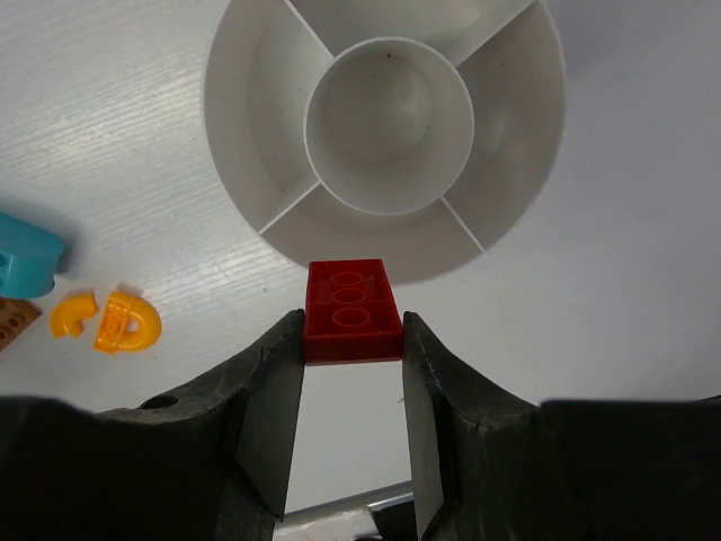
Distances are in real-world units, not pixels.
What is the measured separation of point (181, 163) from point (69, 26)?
91 mm

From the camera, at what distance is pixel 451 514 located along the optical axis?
0.223ft

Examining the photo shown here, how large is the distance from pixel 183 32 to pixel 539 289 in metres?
0.282

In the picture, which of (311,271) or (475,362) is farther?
(475,362)

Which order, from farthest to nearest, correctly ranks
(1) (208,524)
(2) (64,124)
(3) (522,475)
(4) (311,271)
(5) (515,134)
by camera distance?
(2) (64,124)
(5) (515,134)
(4) (311,271)
(1) (208,524)
(3) (522,475)

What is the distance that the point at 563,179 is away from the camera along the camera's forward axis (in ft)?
0.948

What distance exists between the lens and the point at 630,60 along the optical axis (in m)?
0.260

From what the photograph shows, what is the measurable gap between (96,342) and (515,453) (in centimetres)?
35.1

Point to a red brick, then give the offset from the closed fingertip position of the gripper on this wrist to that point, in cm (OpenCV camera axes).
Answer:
(353, 312), offset (0.0, -0.3, 0.2)

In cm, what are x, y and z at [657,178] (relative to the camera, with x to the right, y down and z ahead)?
(19.1, -5.9, 29.0)

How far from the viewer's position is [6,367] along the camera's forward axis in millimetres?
336

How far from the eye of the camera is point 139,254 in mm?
301

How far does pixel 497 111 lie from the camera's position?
0.806 ft

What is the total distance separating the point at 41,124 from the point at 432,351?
28.7cm

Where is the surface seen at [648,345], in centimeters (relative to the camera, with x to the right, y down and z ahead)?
(21.9, 6.1, 34.5)

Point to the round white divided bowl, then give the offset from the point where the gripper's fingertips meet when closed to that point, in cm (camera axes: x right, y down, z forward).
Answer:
(231,169), offset (-5.5, -6.2, 4.5)

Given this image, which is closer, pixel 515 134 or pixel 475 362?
pixel 515 134

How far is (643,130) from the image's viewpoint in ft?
0.910

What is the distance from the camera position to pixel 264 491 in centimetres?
9.0
